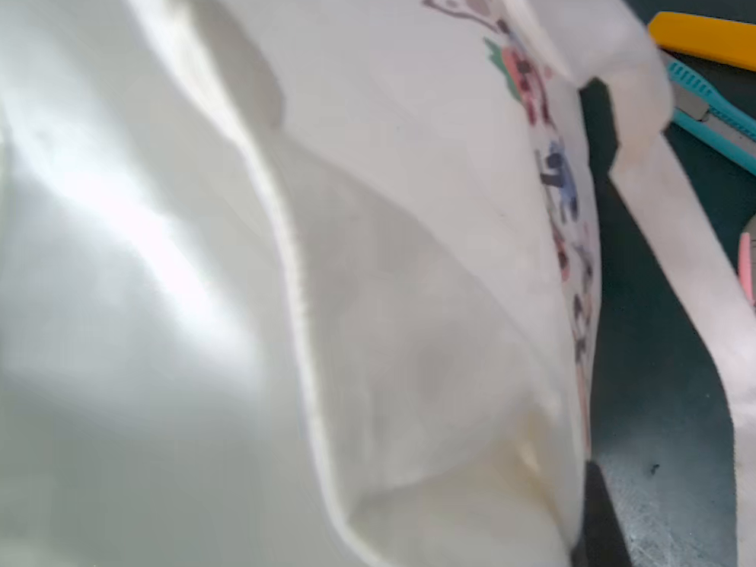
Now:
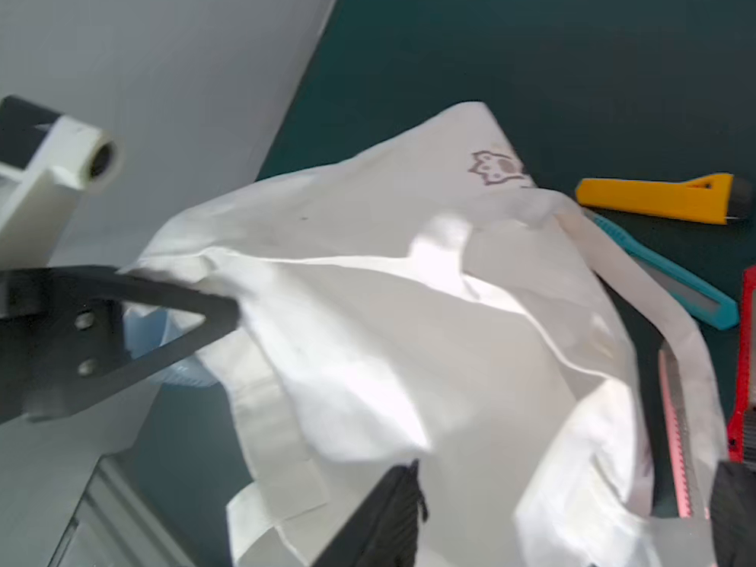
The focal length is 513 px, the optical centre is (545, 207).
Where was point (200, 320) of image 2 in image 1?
moved
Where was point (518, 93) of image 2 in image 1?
out of view
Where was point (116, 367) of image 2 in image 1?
moved
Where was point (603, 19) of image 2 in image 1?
out of view
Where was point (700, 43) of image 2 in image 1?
out of view
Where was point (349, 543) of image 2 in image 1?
on the gripper
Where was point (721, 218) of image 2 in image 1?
out of view
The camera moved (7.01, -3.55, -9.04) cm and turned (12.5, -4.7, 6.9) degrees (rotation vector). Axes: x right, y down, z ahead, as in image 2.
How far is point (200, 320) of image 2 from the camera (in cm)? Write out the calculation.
In image 1: it moved, so can't triangulate
Depth ≈ 27.1 cm
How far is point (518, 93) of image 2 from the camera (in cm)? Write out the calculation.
In image 1: out of view, so can't triangulate
Depth ≈ 55.4 cm
